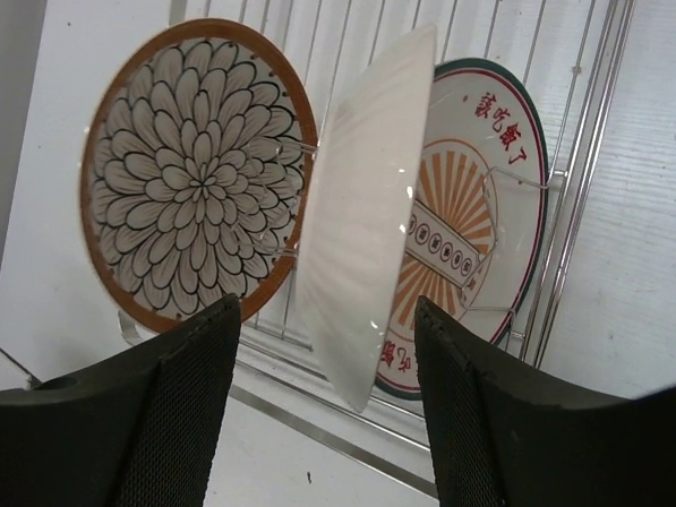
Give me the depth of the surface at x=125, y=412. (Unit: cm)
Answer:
Approx. 7.3 cm.
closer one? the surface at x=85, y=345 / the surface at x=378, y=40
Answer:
The surface at x=378, y=40.
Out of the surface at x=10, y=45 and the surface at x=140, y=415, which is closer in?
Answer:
The surface at x=140, y=415.
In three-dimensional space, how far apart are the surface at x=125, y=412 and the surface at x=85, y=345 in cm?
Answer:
Approx. 58.3 cm.
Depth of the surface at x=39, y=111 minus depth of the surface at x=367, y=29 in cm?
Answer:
Approx. 26.2 cm.
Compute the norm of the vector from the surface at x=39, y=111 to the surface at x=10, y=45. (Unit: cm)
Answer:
Approx. 14.1 cm.
